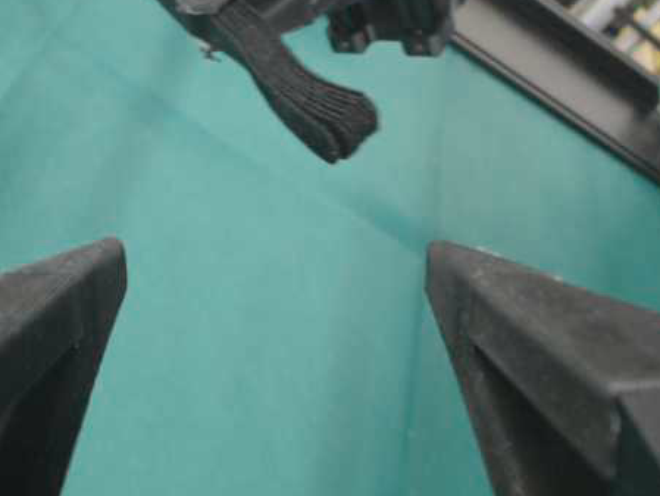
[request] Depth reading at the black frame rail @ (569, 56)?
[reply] about 0.848 m
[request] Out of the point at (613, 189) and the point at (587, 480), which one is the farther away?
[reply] the point at (613, 189)
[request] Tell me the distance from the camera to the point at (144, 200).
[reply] about 0.447 m
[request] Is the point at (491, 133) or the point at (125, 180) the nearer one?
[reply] the point at (125, 180)
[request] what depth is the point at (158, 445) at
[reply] about 0.369 m
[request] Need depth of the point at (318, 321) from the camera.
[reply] about 0.461 m
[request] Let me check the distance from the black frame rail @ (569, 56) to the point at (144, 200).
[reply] about 0.521 m
